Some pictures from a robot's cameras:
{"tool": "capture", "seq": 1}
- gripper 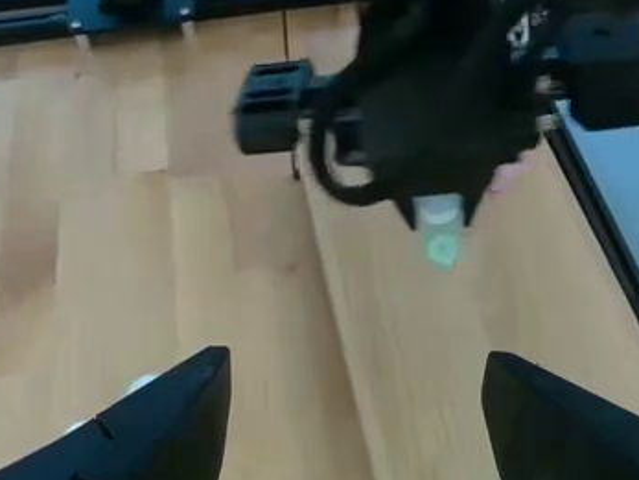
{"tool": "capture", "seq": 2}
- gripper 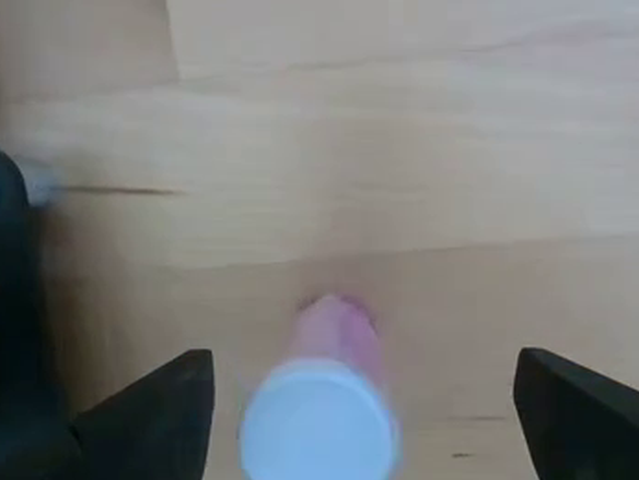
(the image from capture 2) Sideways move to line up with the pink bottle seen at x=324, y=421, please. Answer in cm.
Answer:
0.7 cm left
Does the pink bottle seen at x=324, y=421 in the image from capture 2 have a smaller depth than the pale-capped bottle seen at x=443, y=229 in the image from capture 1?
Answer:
yes
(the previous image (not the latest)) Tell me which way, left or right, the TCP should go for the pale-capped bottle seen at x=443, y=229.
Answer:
right
